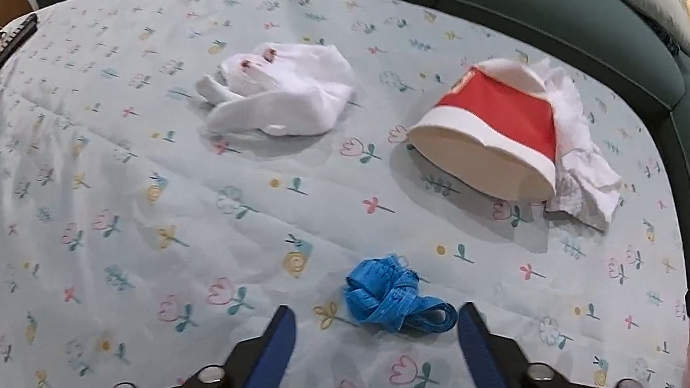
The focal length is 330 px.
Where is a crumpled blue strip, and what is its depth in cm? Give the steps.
Pixel: (393, 295)
Opposite edges: (377, 326), (420, 279)
Size in the image = √((420 − 377)² + (326 − 279)²) = 64 px
Actual size ≈ 2.8 cm
Depth = focal length × actual size ÷ size in the image = 330 × 2.8 ÷ 64 = 14.4 cm
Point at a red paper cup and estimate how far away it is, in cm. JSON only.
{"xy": [497, 133], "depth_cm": 16.7}
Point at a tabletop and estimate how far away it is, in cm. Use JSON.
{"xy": [108, 175], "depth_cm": 16.1}
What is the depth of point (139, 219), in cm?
15.4
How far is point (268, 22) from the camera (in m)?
0.237
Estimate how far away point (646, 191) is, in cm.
22.2
